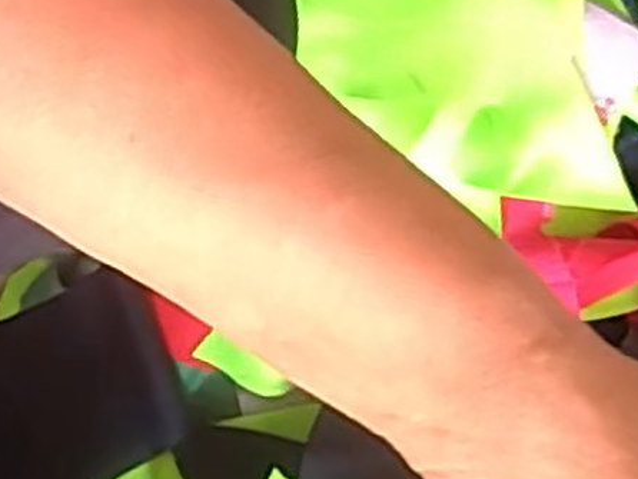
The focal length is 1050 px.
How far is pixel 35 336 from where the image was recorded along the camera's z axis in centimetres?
66.0

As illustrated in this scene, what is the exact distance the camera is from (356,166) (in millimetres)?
220

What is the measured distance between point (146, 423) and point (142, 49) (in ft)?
1.512

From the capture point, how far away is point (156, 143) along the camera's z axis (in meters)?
0.221

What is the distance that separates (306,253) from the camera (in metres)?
0.220

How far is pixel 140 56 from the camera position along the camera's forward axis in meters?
0.219

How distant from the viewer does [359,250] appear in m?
0.217

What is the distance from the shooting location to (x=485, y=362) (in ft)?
0.695

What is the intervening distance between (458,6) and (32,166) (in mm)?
313

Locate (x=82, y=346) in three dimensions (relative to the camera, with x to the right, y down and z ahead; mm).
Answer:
(-149, 68, 652)

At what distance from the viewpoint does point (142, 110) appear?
0.220 meters

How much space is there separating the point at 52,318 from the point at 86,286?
33 mm

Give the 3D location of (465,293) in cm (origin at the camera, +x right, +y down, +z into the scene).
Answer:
(2.8, 1.0, 21.3)

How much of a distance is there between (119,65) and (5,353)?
1.604ft

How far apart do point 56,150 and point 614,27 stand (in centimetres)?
38.8

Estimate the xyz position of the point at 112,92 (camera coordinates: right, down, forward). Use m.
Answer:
(-0.044, -0.032, 0.220)

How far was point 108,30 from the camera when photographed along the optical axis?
8.58 inches

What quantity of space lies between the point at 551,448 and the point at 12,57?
13.5cm
